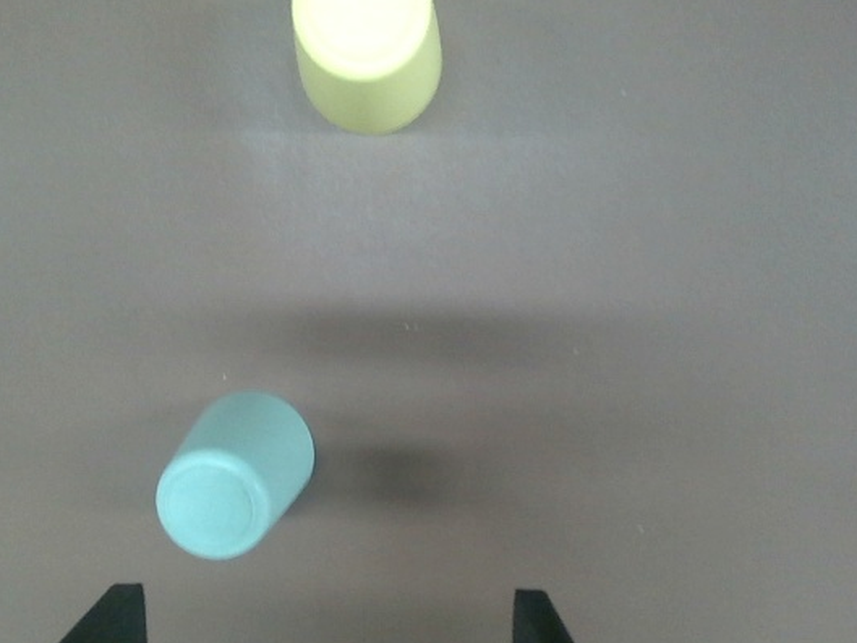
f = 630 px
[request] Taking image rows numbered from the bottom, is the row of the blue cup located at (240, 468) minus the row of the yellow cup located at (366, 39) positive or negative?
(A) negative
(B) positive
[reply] A
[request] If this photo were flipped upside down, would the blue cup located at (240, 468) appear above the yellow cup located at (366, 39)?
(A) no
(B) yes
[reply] B
